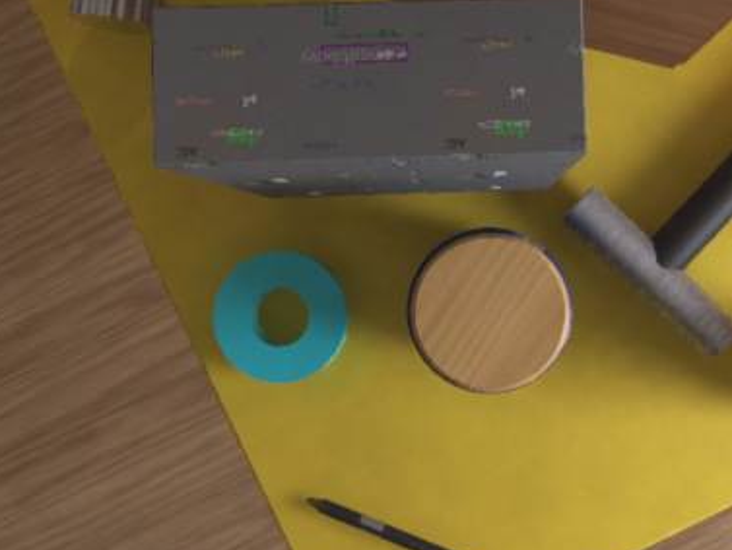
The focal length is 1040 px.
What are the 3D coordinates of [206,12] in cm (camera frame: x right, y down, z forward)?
(-5.7, -9.4, 37.7)

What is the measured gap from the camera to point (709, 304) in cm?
54.1

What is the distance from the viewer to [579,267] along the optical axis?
1.874 ft

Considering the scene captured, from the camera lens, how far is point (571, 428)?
0.574 metres

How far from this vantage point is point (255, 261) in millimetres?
571

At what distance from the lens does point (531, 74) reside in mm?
365

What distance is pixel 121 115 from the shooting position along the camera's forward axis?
0.597m

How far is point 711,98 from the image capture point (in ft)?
1.842

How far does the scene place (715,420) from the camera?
1.854 ft

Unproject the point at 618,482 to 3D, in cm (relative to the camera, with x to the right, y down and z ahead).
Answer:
(14.0, 11.6, 57.1)

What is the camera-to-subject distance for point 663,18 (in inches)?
18.34

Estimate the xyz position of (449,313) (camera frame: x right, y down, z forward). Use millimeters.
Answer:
(36, 17, 441)
